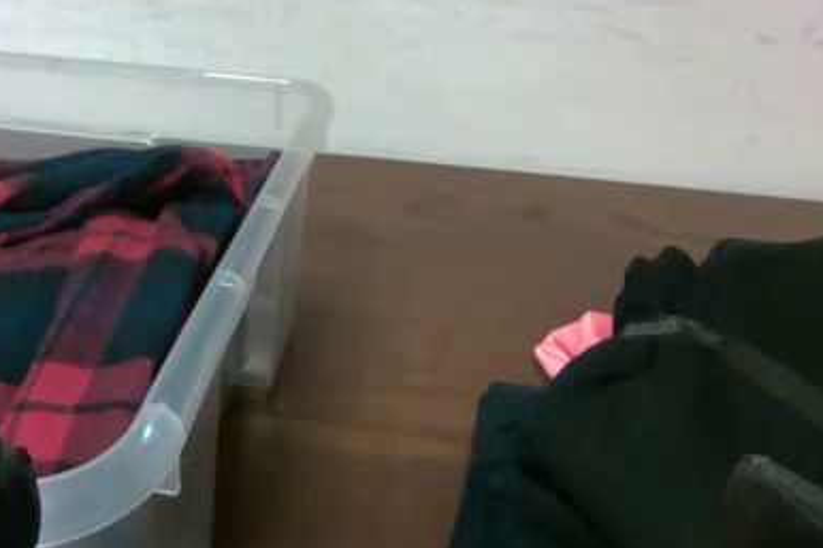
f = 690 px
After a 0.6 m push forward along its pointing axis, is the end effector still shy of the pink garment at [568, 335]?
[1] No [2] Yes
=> 1
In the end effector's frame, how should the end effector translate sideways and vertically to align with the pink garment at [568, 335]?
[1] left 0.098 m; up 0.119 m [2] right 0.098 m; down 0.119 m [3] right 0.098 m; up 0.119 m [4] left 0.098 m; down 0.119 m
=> 2
